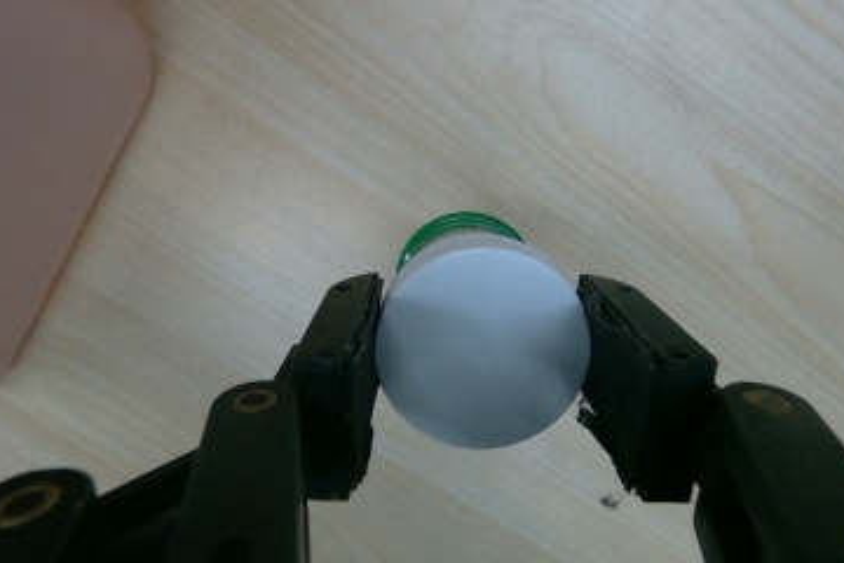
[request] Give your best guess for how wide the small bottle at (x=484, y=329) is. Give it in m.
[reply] 0.037 metres.
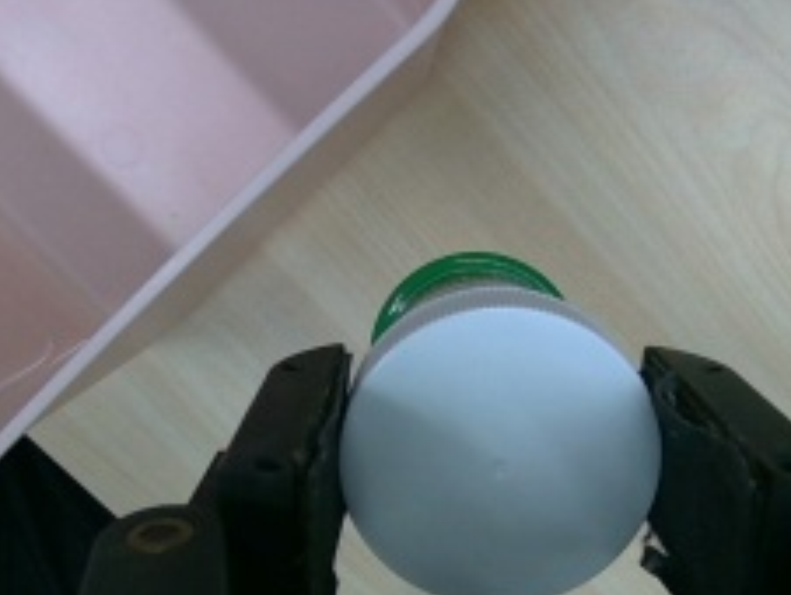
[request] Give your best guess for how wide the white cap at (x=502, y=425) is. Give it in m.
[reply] 0.038 metres.
